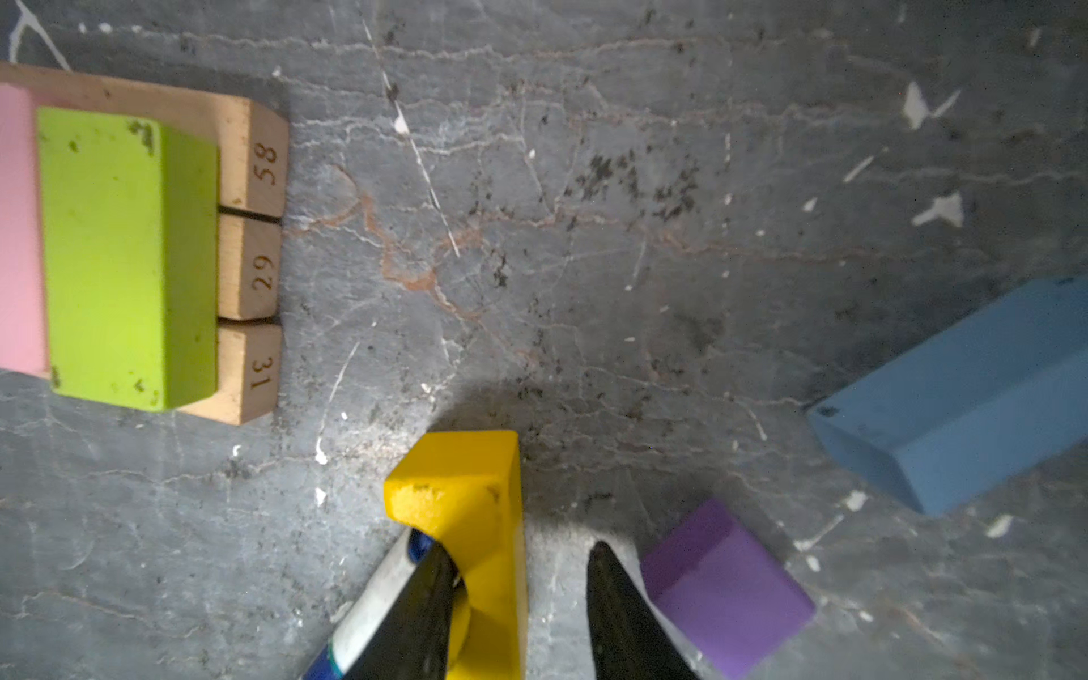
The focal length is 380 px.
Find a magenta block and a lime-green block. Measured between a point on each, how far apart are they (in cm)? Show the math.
Magenta block: at (719, 586), depth ≈ 9.5 cm
Lime-green block: at (130, 175), depth ≈ 8.2 cm
Difference across the image ≈ 16.2 cm
Depth difference = 9.5 − 8.2 = 1.3 cm
Straight-line distance = √(difference across the image² + depth difference²) = √(16.2² + 1.3²) = 16.3 cm
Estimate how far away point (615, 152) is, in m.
0.10
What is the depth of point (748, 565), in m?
0.09
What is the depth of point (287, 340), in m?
0.11
